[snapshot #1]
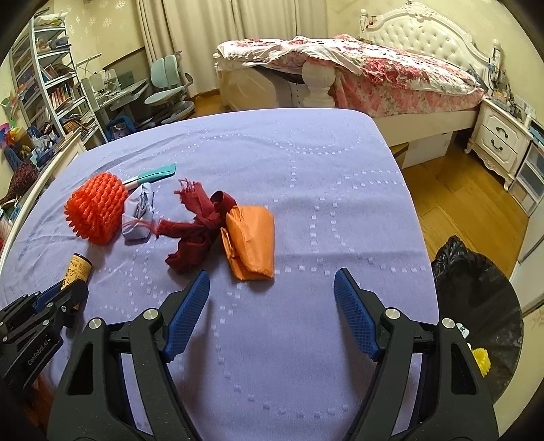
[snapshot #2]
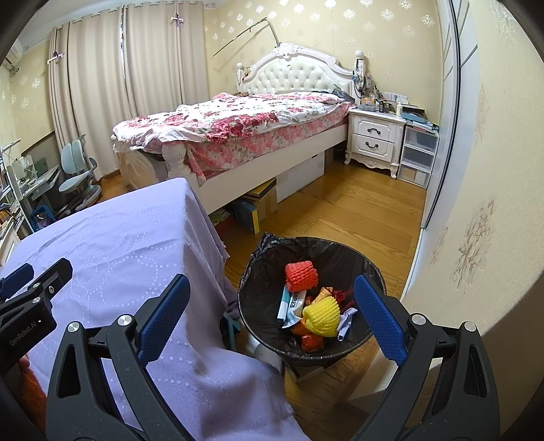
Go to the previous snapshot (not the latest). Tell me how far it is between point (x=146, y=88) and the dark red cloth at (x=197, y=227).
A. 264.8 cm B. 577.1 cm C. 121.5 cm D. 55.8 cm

A

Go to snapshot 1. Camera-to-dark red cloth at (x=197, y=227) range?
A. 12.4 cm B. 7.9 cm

A

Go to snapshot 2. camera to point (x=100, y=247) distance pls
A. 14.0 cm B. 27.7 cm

B

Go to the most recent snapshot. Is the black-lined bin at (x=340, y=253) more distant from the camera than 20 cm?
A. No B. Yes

B

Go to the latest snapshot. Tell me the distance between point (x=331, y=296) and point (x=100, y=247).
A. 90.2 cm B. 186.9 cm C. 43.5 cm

C

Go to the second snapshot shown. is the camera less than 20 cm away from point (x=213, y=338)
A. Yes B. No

B

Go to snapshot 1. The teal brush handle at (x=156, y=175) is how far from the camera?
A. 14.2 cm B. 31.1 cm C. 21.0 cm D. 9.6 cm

C

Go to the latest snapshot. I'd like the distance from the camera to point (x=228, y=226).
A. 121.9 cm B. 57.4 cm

A

